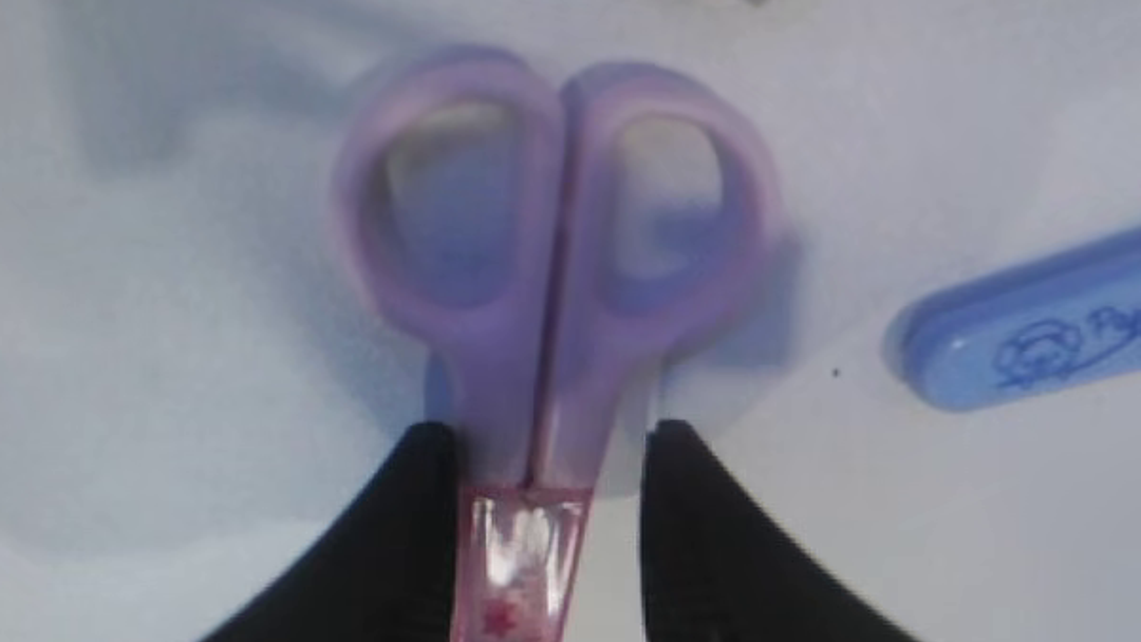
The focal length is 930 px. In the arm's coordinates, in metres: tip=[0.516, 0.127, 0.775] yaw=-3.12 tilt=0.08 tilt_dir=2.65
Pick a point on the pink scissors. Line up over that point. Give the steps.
Pink scissors: pixel (543, 331)
Spot straight below the gripper: (551, 486)
Gap right in the image ≈ -0.001 m
Gap up in the image ≈ 0.023 m
Image right, in the arm's axes = (cos(yaw), sin(yaw)) = (cos(-3.12), sin(-3.12)) = (-1.000, -0.022)
Image up, in the arm's axes = (-sin(yaw), cos(yaw)) = (0.022, -1.000)
Move = gap right × image right + gap up × image up = -0.001 × (-1.000, -0.022) + 0.023 × (0.022, -1.000) = (0.002, -0.023) m
Target = tip + move = (0.516, 0.127) + (0.002, -0.023) = (0.518, 0.104) m
Length of the move = √(0.002² + (-0.023)²) = 0.023 m
Lined up to begin with (within 0.02 m)? 0.023 ≥ 0.02, so no
